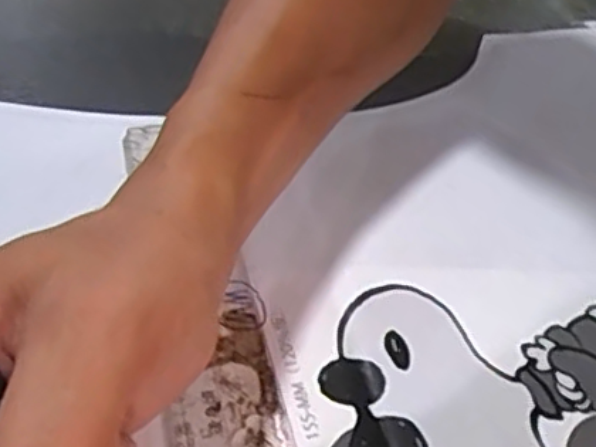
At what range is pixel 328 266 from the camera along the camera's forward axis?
1.060ft

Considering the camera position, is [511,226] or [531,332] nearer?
[531,332]

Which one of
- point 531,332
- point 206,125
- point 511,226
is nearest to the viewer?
point 206,125

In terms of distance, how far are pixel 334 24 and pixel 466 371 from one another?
0.137m

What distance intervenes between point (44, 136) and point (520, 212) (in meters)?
0.214

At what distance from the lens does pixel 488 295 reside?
0.324 m

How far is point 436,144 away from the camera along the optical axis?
1.278ft

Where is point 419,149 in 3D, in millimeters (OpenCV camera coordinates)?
(56, -35, 384)

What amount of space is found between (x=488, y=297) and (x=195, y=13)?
0.727 feet

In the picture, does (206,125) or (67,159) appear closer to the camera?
(206,125)

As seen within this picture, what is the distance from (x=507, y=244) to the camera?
346mm

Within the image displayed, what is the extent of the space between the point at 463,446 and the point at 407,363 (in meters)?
0.034

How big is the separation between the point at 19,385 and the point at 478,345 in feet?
0.617

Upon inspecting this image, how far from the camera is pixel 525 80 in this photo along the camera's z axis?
0.436 meters

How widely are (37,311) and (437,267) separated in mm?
190

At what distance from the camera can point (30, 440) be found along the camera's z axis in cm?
15.8

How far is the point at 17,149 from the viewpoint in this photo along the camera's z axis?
0.343 m

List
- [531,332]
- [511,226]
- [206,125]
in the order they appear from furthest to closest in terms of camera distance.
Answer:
[511,226] → [531,332] → [206,125]

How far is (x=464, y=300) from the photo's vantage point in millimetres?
321

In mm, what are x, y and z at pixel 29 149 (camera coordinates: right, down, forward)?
(-118, -32, 344)

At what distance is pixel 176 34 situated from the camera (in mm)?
416

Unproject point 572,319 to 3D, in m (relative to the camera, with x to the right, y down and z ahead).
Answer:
(0.105, 0.037, 0.325)
